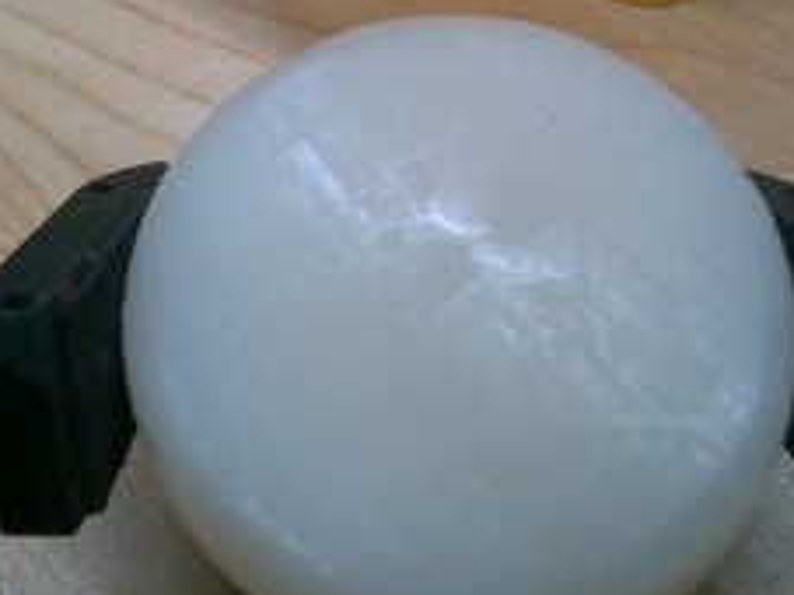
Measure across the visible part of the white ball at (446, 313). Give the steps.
Real span ≈ 6.1 cm
Edge pixels: (127, 313), (792, 313)
Span in pixels = 792 − 127 = 665 px
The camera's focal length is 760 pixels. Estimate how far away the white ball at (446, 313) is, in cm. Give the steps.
Depth = focal length × real span ÷ span in pixels = 760 × 6.1 ÷ 665 = 7.0 cm
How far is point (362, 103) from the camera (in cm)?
7.3
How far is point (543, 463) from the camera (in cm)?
5.9
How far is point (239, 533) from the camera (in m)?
0.06
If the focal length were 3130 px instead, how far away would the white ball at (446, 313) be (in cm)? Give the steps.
Depth = focal length × real span ÷ span in pixels = 3130 × 6.1 ÷ 665 = 28.7 cm
